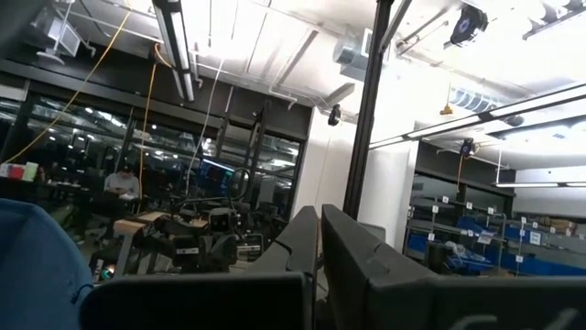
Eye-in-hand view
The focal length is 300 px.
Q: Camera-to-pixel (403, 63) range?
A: 3.22 m
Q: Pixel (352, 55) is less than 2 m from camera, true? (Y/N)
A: N
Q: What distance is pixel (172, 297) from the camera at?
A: 0.03 m
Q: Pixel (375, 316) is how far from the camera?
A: 0.06 m
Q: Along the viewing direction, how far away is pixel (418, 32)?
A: 2.81 m
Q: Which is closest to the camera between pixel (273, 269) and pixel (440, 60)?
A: pixel (273, 269)
